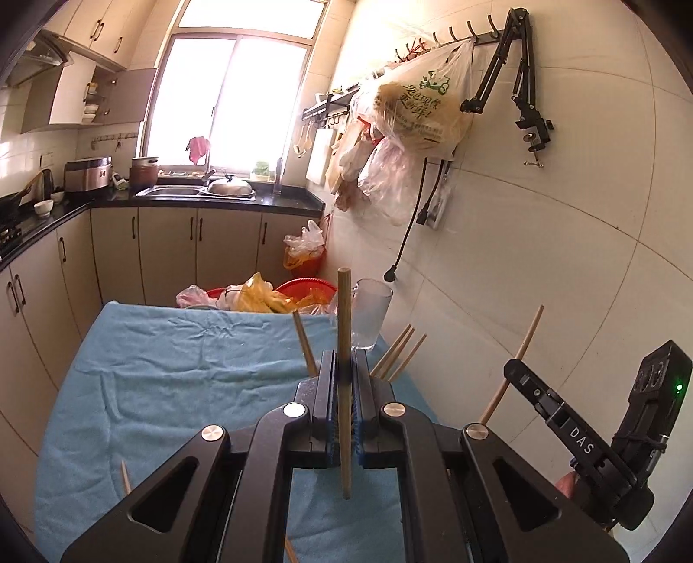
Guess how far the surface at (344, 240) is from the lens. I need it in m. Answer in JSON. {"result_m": 1.19}
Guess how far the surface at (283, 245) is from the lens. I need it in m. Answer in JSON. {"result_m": 1.50}
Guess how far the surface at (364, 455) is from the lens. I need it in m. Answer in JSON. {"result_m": 0.07}
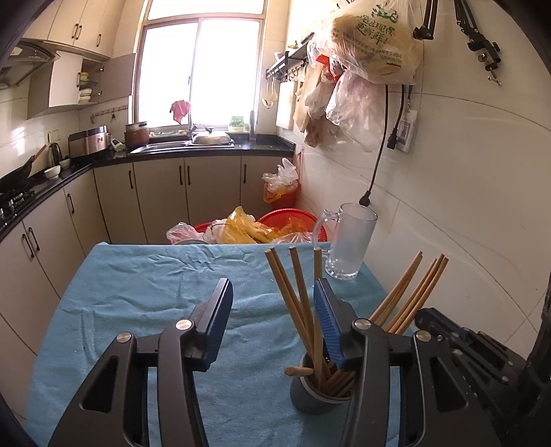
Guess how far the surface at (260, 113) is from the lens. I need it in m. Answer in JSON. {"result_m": 1.59}
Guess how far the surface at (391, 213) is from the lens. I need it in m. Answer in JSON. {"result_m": 0.53}
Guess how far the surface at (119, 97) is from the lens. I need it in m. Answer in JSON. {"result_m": 1.22}
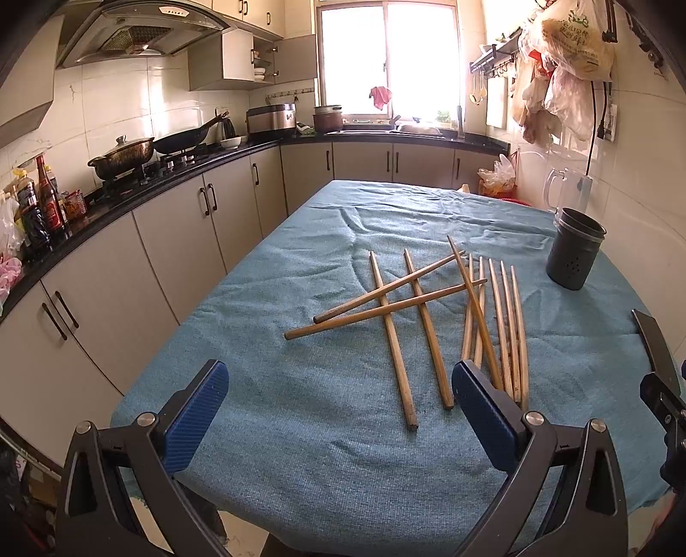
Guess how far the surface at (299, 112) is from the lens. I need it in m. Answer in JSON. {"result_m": 1.81}
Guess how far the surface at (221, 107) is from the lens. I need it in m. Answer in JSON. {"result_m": 1.52}
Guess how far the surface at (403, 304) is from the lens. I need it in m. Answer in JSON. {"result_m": 0.25}
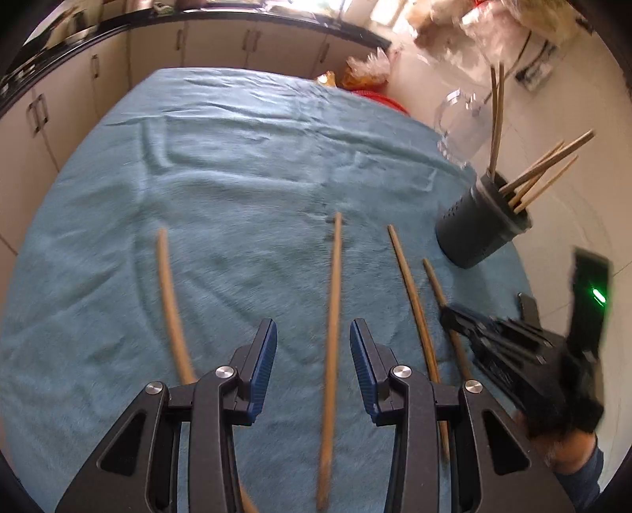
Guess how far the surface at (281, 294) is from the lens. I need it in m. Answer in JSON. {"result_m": 0.17}
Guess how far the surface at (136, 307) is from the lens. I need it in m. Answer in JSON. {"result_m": 0.13}
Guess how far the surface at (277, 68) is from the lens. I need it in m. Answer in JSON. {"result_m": 1.00}
